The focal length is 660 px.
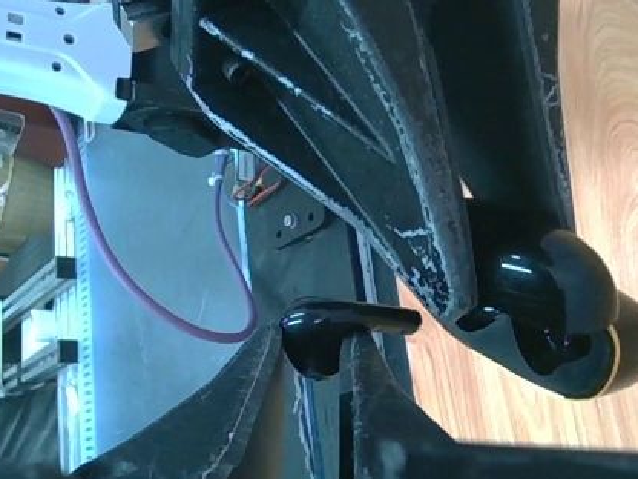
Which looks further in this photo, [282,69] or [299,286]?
[299,286]

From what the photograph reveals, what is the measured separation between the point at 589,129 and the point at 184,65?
0.827 feet

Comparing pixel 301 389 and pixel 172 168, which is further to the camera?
pixel 172 168

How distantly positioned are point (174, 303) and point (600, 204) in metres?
0.440

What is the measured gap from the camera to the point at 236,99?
154 millimetres

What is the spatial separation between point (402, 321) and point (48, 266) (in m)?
0.837

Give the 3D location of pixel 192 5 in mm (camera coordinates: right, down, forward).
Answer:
(-25, -46, 133)

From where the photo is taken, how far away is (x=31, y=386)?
3.145ft

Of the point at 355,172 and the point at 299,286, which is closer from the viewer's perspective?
the point at 355,172

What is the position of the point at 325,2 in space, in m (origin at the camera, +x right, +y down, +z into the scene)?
(0.001, -0.044, 0.124)

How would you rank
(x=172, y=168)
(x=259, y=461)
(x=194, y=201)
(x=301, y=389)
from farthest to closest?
(x=172, y=168) → (x=194, y=201) → (x=301, y=389) → (x=259, y=461)

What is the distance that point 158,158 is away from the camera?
712 millimetres

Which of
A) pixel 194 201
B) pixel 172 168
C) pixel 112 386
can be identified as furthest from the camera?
pixel 112 386

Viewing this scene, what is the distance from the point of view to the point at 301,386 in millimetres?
484

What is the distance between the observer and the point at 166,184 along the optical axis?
0.692 meters

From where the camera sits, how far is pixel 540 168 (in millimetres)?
135

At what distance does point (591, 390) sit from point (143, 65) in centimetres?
36.0

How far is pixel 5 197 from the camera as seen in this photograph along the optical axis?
3.273 meters

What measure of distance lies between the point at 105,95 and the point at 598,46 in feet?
0.926

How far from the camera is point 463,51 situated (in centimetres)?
13.9

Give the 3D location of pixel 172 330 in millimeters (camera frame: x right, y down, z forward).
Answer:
(-144, 90, 647)

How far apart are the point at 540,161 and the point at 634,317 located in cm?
3.7

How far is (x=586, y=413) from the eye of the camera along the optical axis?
31.8 centimetres
